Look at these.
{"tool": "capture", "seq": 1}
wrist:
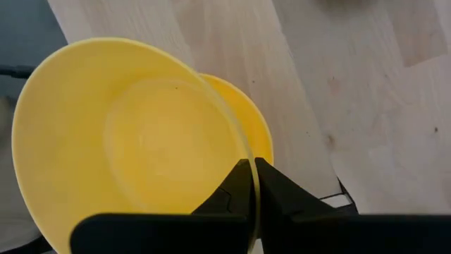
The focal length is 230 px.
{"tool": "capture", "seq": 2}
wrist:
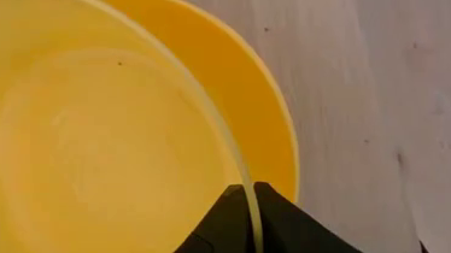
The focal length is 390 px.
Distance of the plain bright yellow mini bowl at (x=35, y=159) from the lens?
~5.6 inches
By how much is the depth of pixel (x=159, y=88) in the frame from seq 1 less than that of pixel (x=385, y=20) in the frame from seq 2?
6.5 inches
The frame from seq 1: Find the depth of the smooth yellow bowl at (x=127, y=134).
~5.6 inches
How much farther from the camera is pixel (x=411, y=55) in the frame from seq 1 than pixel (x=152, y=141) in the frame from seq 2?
6.2 inches
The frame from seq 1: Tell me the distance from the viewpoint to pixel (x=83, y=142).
~5.4 inches
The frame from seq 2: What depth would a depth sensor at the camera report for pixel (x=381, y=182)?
~6.7 inches
